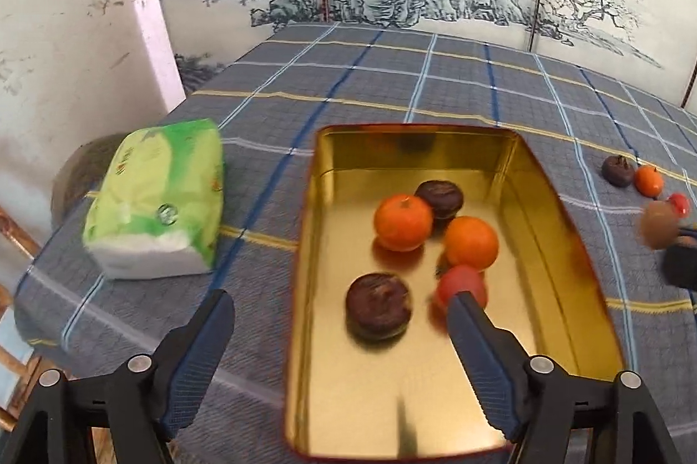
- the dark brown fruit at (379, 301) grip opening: 3.8 cm.
